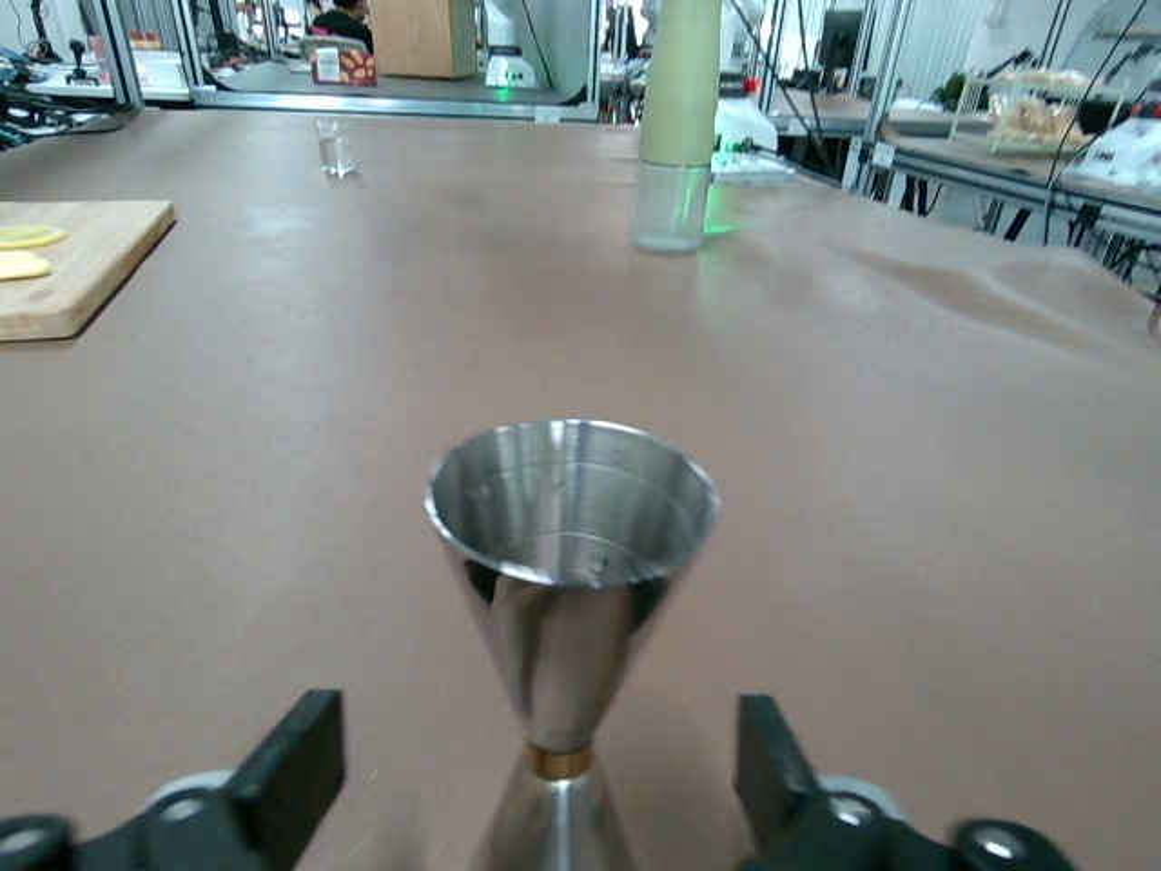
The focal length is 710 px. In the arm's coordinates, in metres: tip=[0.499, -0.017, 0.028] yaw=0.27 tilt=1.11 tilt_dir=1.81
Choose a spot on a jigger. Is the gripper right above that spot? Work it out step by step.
Jigger: at (570, 599)
Going straight down, the gripper lands at: (543, 709)
Error right in the image ~ 0.005 m
Error up in the image ~ -0.027 m (measured parallel to the ground, though from here the point appears above the landing spot)
Image right, in the arm's axes = (cos(yaw), sin(yaw)) = (cos(0.27), sin(0.27)) = (0.964, 0.267)
Image up, in the arm's axes = (-sin(yaw), cos(yaw)) = (-0.267, 0.964)
Move = error right * image right + error up * image up = 0.005 * (0.964, 0.267) + (-0.027) * (-0.267, 0.964) = (0.012, -0.025) m
Goal = tip + move = (0.499, -0.017) + (0.012, -0.025) = (0.511, -0.042) m
Distance to move = sqrt(0.012**2 + (-0.025)**2) = 0.028 m
Lined up (within 0.02 m)? 0.028 >= 0.02, so no
